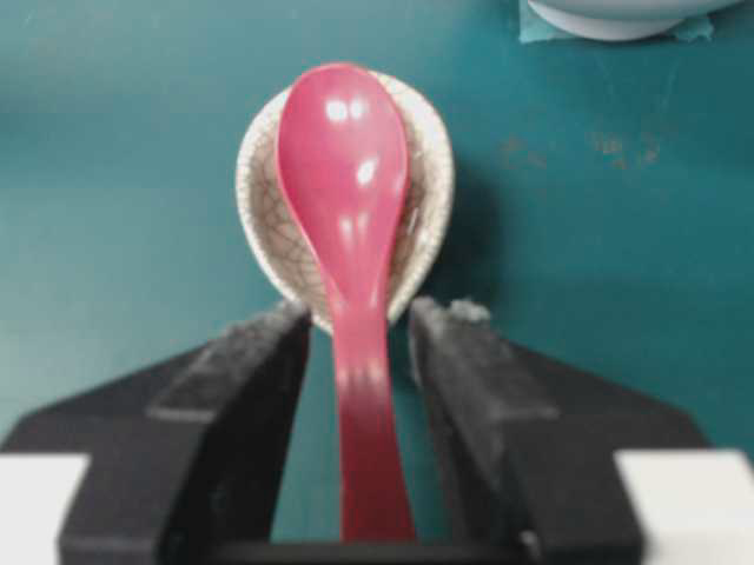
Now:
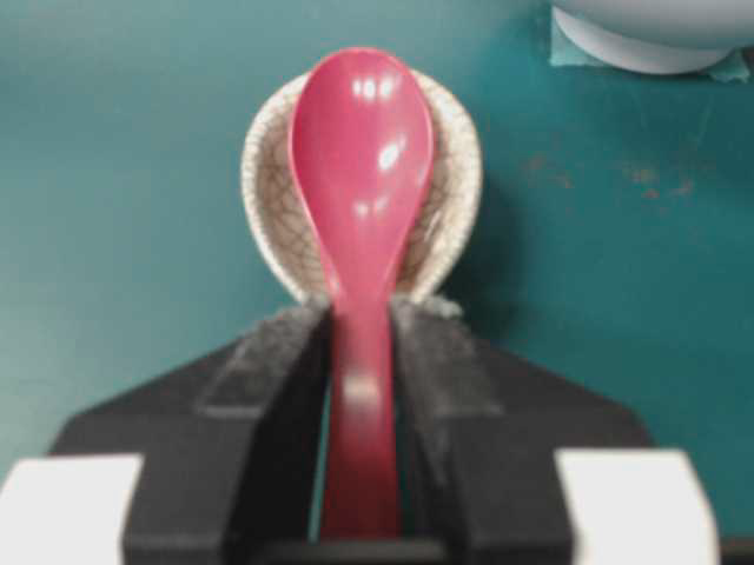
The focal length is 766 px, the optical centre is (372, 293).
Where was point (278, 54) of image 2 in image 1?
[262, 60]
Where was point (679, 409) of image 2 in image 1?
[651, 367]
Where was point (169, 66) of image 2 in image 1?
[162, 83]
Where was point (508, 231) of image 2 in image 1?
[488, 213]
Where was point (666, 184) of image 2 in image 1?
[634, 151]
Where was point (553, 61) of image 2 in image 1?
[522, 38]
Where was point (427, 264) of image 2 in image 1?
[411, 261]
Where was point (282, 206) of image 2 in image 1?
[277, 218]
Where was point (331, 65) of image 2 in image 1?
[307, 83]
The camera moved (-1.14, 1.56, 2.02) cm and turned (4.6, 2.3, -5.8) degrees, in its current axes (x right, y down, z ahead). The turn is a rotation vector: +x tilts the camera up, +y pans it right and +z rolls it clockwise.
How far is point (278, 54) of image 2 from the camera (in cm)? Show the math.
Match in image 1: (262, 60)
Lens distortion: small
Corrected for the turn = (262, 60) rotated by (-4.6, -2.3, 5.8) degrees = (254, 113)
Shift in y = 113 − 54 = 59 px
Pixels from centre = 113 − 293 = -180 px
Depth = (focal length × move down − pixels from centre × move ahead) ÷ shift = (766 × 1.56 − (-180) × 2.02) ÷ 59 = (1194.96 − (-363.6)) ÷ 59 = 1558.56 ÷ 59 = 26.4 cm
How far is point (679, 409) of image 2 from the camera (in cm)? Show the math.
Match in image 1: (651, 367)
Lens distortion: small
Corrected for the turn = (651, 367) rotated by (-4.6, -2.3, 5.8) degrees = (608, 455)
Shift in x = 608 − 679 = -71 px
Pixels from centre = 608 − 372 = 236 px
Depth = (focal length × move right − pixels from centre × move ahead) ÷ shift = (766 × (-1.14) − 236 × 2.02) ÷ (-71) = (-873.24 − 476.72) ÷ (-71) = -1349.96 ÷ (-71) = 19.0 cm
